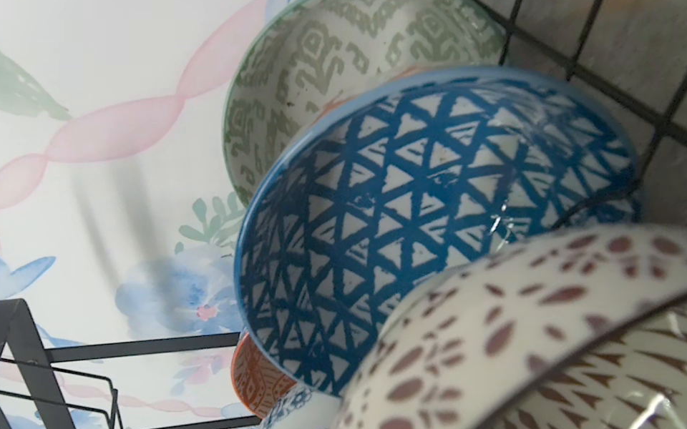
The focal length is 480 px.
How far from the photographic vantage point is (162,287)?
40.6 cm

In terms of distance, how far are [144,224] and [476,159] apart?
0.264 metres

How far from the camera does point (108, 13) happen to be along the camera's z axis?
249 mm

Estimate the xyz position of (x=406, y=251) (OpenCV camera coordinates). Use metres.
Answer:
(0.025, 0.015, 0.196)

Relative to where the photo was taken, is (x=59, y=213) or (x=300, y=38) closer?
(x=300, y=38)

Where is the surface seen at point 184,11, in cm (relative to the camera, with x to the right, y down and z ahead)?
(-8.5, -10.0, 25.7)

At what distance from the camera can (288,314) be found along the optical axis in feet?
0.531

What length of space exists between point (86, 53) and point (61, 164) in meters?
0.078

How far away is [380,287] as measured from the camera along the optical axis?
7.69 inches

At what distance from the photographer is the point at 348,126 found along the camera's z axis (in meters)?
0.162

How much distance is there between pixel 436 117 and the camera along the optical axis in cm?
16.4

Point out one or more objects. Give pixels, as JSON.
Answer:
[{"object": "lattice bowl", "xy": [600, 407]}]

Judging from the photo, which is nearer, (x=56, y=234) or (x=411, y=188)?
(x=411, y=188)

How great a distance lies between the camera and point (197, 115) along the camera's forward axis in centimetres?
30.1

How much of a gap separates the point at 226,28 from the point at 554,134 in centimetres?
19.1

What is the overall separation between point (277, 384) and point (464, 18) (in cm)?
18.7

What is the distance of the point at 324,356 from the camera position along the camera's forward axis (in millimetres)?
171

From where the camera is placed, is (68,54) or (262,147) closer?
(262,147)
